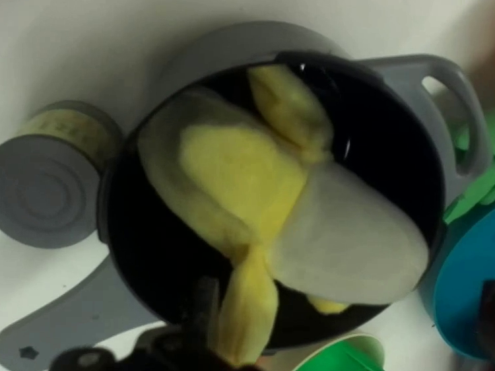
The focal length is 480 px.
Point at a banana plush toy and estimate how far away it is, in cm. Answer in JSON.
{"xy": [305, 228], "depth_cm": 16.4}
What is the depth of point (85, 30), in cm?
20.5
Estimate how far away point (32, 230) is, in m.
0.176
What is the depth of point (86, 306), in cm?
18.6
